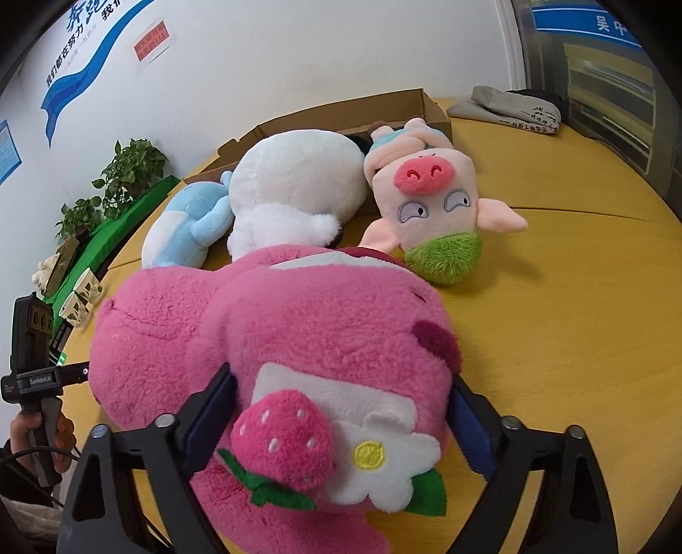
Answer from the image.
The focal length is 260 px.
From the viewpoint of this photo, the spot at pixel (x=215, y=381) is 9.1 cm away.
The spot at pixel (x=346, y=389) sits 8.4 cm from the camera.
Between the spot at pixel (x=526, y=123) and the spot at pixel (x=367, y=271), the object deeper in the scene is the spot at pixel (x=526, y=123).
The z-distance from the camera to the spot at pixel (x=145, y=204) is 98.5 cm.
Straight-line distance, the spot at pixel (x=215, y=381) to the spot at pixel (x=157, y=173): 143.0 cm.
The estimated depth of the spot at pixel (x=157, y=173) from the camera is 101.2 cm.
